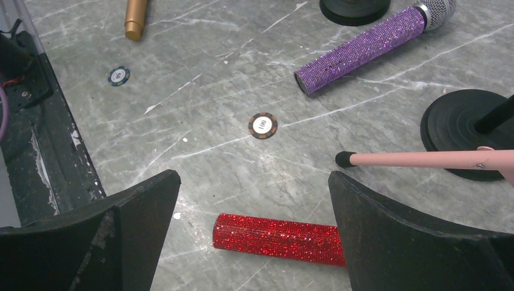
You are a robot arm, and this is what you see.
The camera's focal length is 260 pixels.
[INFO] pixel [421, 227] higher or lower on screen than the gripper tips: lower
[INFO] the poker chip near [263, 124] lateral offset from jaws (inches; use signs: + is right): 0.3
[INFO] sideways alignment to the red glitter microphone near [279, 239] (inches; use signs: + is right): 0.9
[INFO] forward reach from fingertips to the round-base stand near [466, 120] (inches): 5.4
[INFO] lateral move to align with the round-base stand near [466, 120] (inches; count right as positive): 9.7
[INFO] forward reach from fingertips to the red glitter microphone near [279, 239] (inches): 0.7
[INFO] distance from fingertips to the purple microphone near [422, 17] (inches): 13.7
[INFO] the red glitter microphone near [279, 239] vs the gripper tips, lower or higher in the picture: lower
